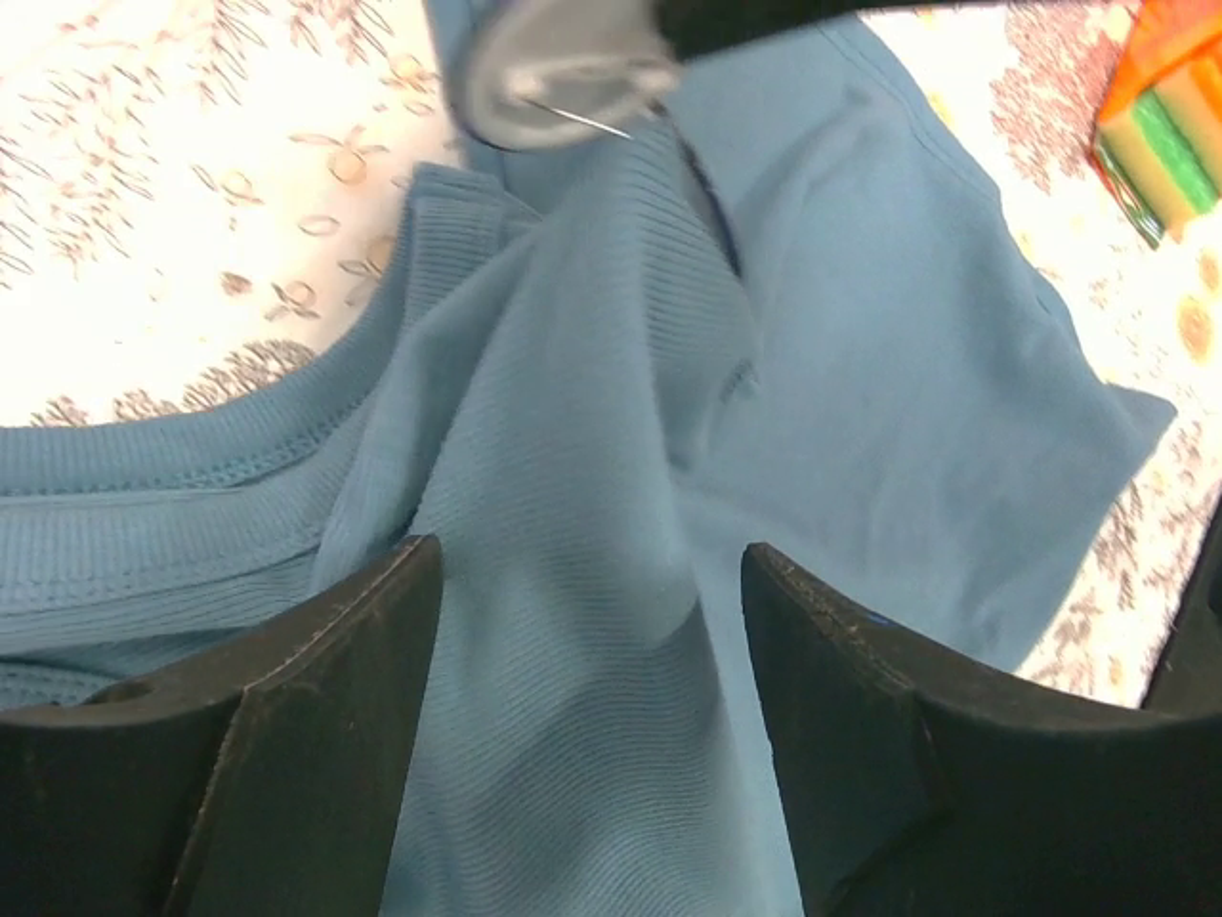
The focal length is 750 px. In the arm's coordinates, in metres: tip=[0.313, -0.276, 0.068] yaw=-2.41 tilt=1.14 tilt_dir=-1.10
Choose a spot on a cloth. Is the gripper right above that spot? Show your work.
Cloth: pixel (562, 392)
Spot straight below the gripper: (589, 556)
Gap right in the image ≈ -0.018 m
Gap up in the image ≈ 0.025 m
Image right, in the arm's axes = (cos(yaw), sin(yaw)) = (cos(-2.41), sin(-2.41)) = (-0.744, -0.668)
Image up, in the arm's axes = (-sin(yaw), cos(yaw)) = (0.668, -0.744)
Move = gap right * image right + gap up * image up = -0.018 * (-0.744, -0.668) + 0.025 * (0.668, -0.744) = (0.030, -0.007) m
New position = tip + move = (0.313, -0.276) + (0.030, -0.007) = (0.343, -0.283) m
Length of the move = sqrt(0.030^2 + (-0.007)^2) = 0.031 m
Lined up (within 0.02 m)? 0.031 >= 0.02, so no
